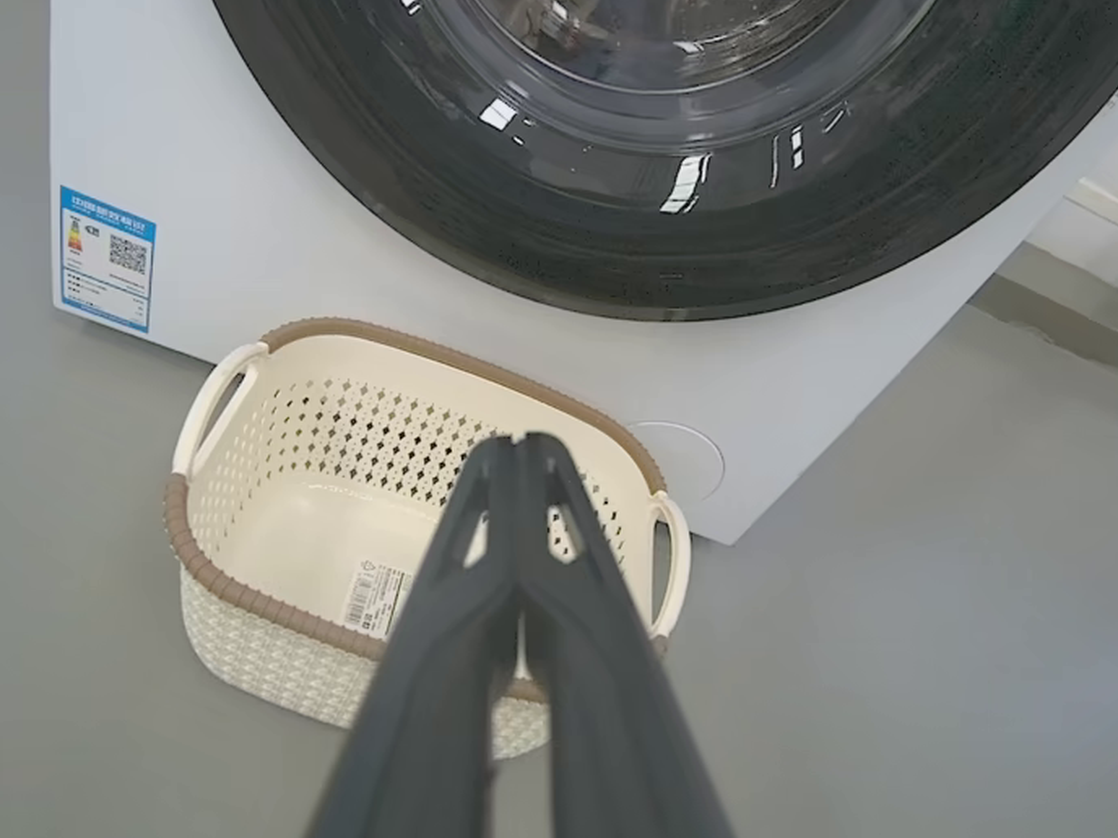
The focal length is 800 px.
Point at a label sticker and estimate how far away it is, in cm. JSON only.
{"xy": [106, 237], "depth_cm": 52.8}
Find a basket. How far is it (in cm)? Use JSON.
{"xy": [343, 411], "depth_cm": 54.8}
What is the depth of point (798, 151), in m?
0.420
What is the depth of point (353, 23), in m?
0.399
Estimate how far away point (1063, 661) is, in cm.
74.1
